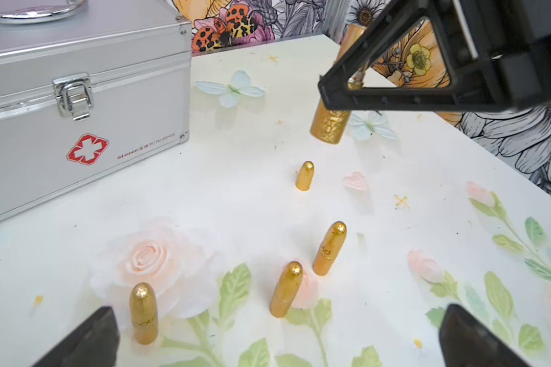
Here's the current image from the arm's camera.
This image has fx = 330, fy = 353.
Q1. What's the left-right and up-down distance between where the gripper is pointing and the gold lipstick tube at [326, 123], in millimetres? No need to be exact. Use a full sentence.
A1. For the TCP to aim directly at the gold lipstick tube at [326, 123], the required in-plane correction is 23 mm right and 14 mm up.

Q2. What is the depth value of the gold lipstick tube at [326, 123], in millimetres? No need to be exact. Use a full sentence.
A2. The camera sees the gold lipstick tube at [326, 123] at a depth of 179 mm.

